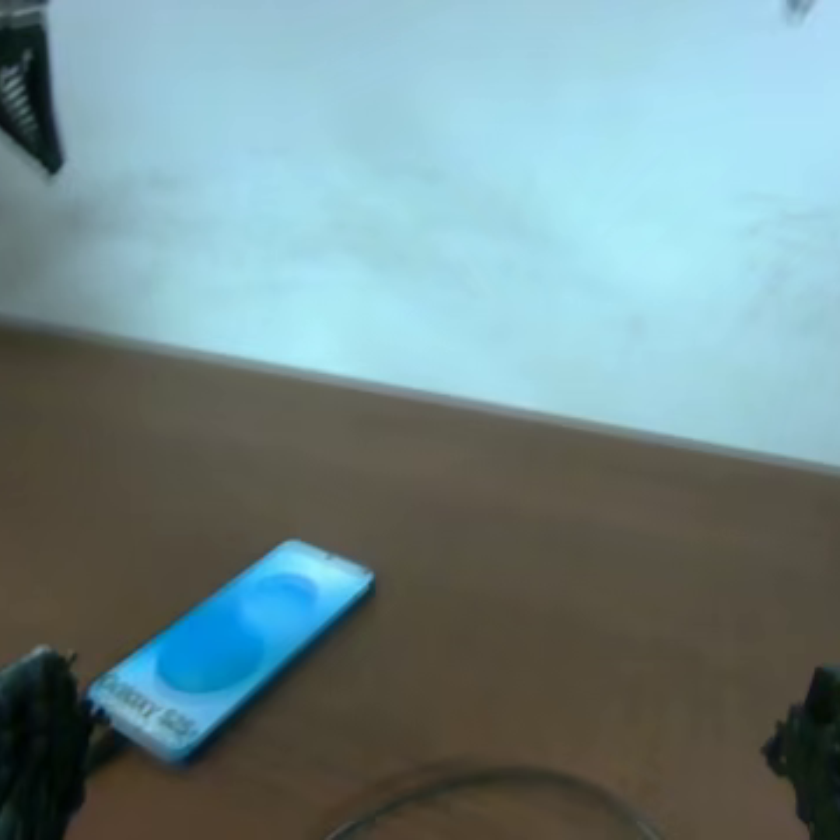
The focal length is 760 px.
| the phone longest dimension (inches) | 6.1 |
| distance from camera to the phone (inches) | 15.2 |
